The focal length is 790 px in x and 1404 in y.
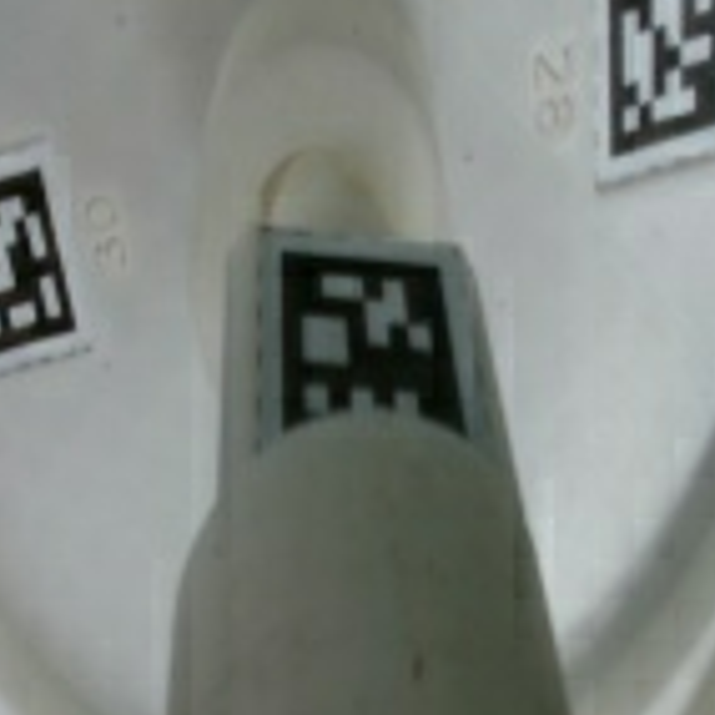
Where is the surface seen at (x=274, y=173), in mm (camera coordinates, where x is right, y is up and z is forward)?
(-15, 19, 144)

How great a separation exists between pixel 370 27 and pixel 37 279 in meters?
0.07

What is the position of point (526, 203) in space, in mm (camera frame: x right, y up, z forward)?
(33, 17, 158)

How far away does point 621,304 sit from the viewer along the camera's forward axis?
165 mm

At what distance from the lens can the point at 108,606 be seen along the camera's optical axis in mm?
183

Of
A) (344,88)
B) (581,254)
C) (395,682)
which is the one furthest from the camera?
(581,254)

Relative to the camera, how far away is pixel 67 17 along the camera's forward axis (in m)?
0.15

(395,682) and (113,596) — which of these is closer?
(395,682)

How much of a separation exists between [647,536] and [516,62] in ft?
0.23

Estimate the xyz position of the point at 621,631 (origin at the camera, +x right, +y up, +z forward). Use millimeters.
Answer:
(61, -36, 186)

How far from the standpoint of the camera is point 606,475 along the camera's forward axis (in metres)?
0.18

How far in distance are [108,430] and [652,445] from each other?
4.61 inches

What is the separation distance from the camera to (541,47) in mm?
150

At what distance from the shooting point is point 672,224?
160 mm

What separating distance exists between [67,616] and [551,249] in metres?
0.12

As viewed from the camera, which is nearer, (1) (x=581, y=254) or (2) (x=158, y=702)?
(1) (x=581, y=254)

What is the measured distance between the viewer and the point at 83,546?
0.18m

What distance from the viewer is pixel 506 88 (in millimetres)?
152

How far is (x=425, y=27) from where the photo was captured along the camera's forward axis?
5.84 inches

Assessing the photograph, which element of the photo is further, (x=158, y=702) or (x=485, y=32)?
(x=158, y=702)

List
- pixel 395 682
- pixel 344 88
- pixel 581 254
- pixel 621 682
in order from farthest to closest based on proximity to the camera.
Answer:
pixel 621 682 > pixel 581 254 > pixel 344 88 > pixel 395 682

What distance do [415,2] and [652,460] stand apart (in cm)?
7.7

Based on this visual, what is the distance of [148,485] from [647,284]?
107 mm
